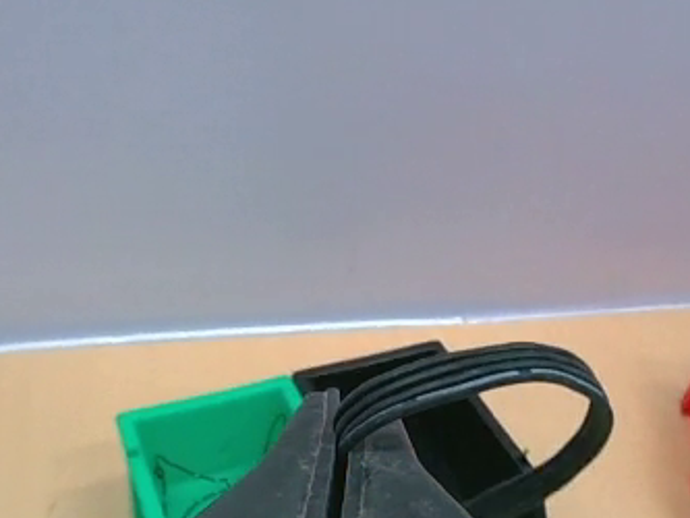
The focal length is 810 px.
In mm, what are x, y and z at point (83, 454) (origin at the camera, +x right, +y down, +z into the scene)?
(-189, 143, 587)

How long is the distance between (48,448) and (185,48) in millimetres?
299

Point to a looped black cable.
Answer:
[543,367]

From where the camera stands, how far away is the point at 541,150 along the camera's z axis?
660mm

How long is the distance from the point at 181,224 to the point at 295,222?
0.089 meters

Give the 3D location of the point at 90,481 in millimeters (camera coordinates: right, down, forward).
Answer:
(-180, 158, 569)

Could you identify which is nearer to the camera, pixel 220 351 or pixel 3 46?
pixel 3 46

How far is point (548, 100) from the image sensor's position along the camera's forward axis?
2.072 ft

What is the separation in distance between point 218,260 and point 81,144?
14.2 centimetres

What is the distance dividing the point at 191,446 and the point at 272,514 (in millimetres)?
484

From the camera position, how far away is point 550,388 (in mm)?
690

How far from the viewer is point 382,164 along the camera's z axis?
640 mm

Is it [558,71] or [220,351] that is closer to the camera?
[558,71]

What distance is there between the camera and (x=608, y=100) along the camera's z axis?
0.642 metres

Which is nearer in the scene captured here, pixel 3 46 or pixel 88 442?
pixel 3 46

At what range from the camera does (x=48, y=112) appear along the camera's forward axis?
22.07 inches

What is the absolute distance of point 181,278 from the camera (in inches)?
26.33

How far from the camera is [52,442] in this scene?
0.593m
